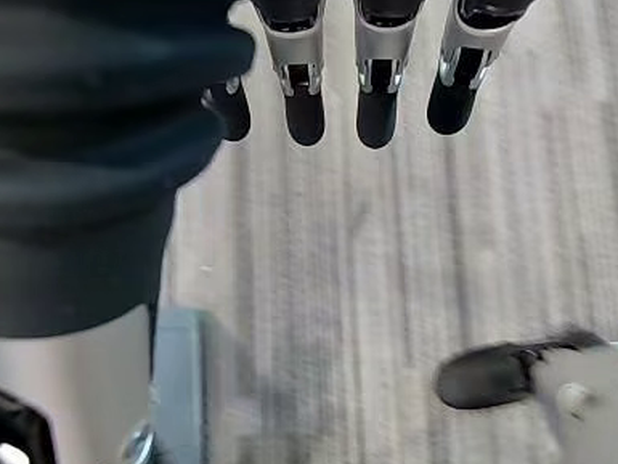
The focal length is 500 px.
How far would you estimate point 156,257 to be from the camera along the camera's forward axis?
0.226 feet

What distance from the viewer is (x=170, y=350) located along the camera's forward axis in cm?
59.0

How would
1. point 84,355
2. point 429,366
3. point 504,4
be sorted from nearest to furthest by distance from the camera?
1. point 84,355
2. point 504,4
3. point 429,366

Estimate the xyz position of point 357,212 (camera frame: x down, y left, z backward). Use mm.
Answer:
(-24, -59, -622)

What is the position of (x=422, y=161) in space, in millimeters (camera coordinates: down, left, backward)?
(-86, -138, -614)

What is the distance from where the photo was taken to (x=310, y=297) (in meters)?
0.618

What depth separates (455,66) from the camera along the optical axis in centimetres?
15.0

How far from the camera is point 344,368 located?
1.948ft

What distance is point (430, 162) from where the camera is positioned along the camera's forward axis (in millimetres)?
612

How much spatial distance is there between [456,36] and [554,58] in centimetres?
55.0

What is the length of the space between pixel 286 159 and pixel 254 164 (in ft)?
0.144

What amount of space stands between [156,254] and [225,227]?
602 mm

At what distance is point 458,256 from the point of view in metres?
0.586

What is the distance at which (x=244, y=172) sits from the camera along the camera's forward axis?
0.668m

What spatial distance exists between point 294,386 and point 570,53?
51.4 cm

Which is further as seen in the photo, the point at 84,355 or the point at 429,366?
the point at 429,366
